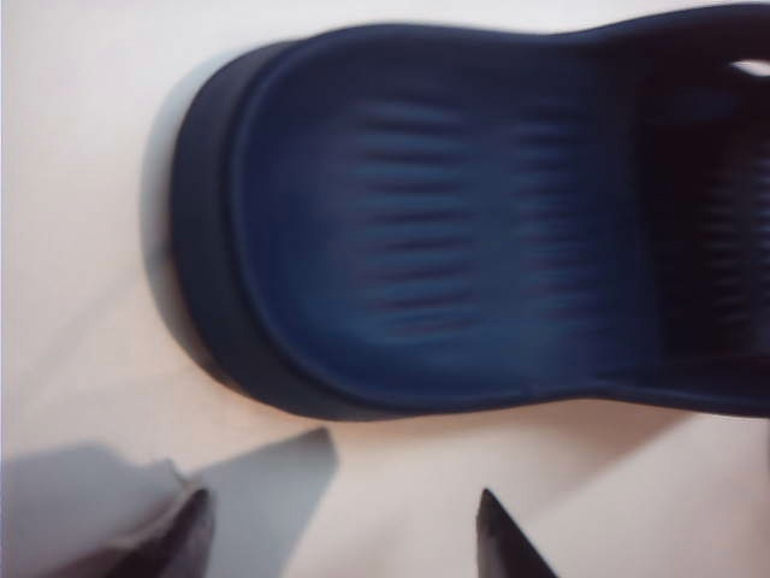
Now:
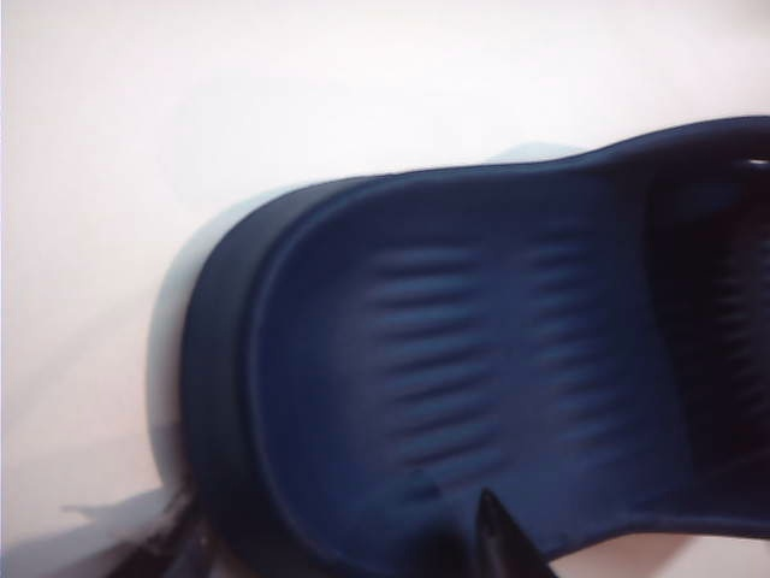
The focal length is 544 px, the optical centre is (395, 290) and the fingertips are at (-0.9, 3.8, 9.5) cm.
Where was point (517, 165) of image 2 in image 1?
[505, 34]
